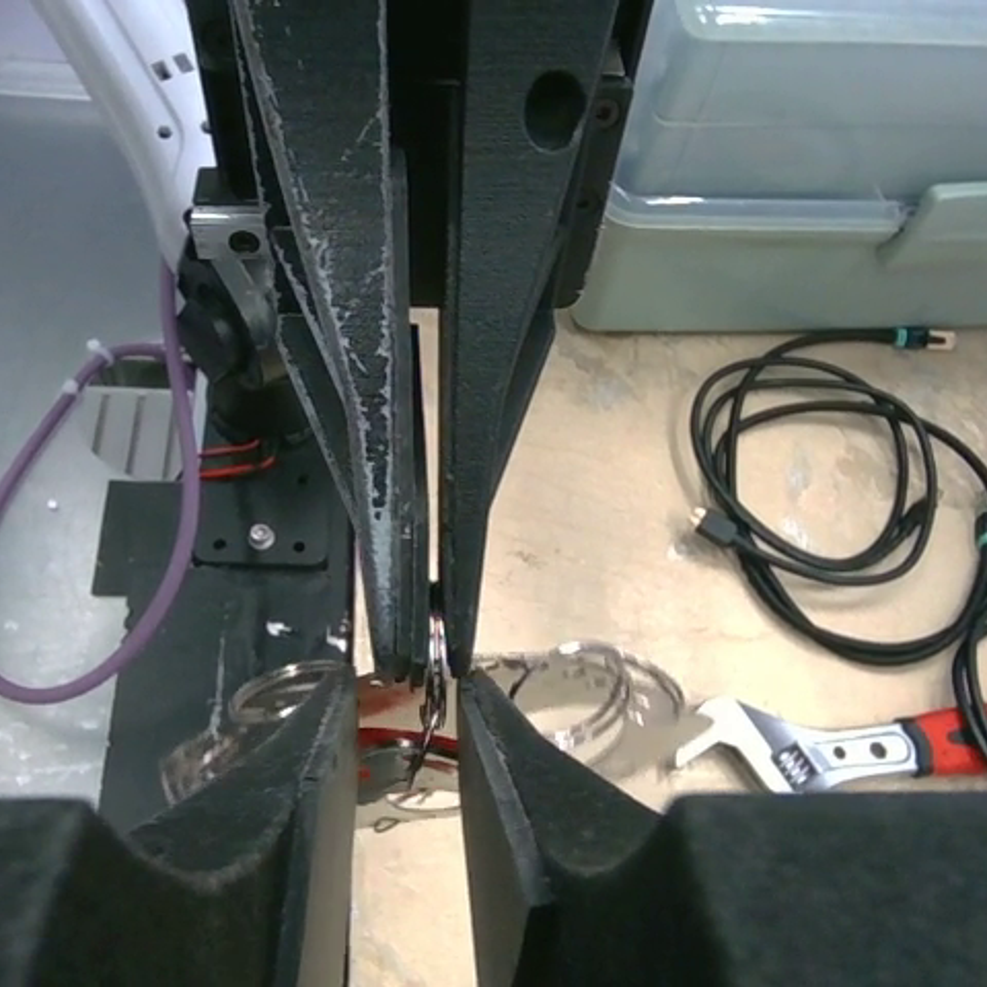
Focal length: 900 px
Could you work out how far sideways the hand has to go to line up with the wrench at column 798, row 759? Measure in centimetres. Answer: 18.4 centimetres right
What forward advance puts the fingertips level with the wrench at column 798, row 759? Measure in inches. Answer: about 4.8 inches
